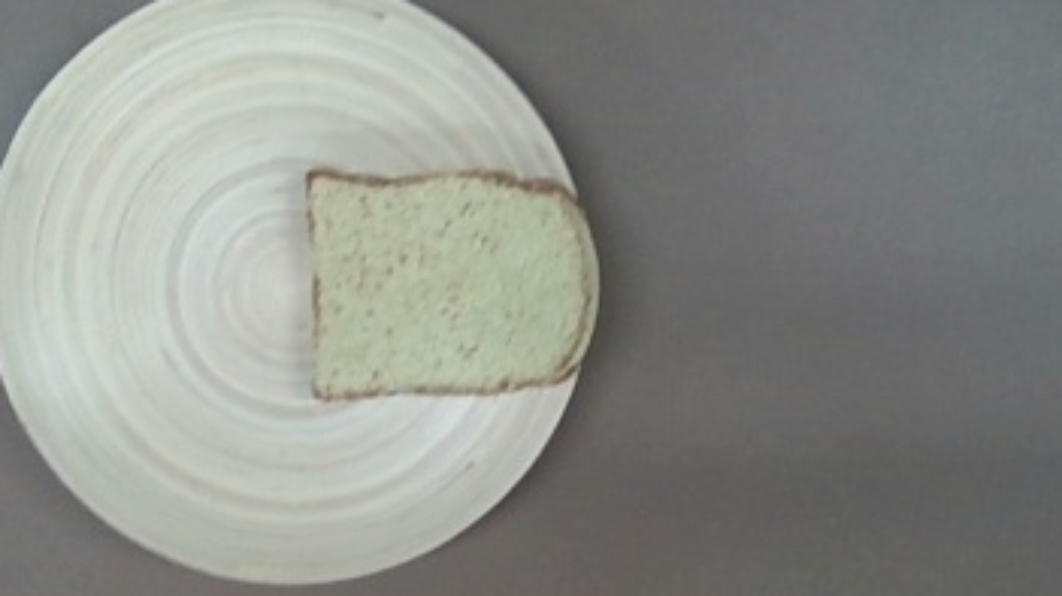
Question: Horizontal position check: is the plate at column 149, row 267 right or left of the slice at column 452, row 276 in the image?
Answer: left

Question: With an aperture of 300 millimeters, is the gripper too narrow for the slice at column 452, row 276? Write 1 for yes and 0 for no.
Answer: 0

